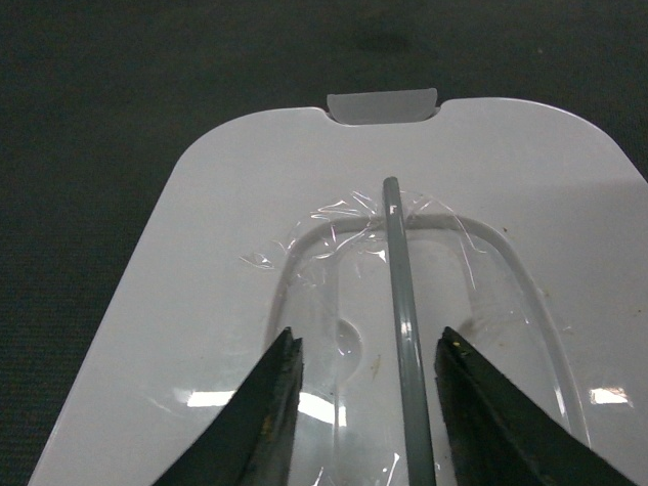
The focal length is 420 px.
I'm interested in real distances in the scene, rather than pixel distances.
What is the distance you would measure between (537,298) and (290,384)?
10.0 cm

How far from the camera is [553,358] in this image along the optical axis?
0.12 meters

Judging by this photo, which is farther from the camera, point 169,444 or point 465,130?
point 465,130

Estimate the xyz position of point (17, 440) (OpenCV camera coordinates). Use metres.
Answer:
(-0.108, 0.070, 0.145)

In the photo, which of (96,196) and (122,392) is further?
(96,196)

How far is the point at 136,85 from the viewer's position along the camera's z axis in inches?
13.47

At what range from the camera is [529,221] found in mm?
164

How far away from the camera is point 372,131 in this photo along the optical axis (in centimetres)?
22.0

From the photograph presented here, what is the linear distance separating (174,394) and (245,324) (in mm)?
32

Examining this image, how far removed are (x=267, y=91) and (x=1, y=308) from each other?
0.727 feet

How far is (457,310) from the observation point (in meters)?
0.14

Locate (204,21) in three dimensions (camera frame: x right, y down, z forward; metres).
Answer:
(-0.124, -0.230, 0.434)

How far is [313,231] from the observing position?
17.1 cm

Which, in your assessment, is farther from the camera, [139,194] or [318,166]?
[139,194]

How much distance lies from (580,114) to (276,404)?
0.28m

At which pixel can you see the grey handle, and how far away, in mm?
(405, 336), 125 mm

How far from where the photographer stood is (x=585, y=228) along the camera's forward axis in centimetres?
15.9

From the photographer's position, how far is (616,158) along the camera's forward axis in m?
0.19

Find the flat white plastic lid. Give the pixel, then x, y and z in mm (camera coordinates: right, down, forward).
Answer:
(201,304), at (-46, 23, 156)
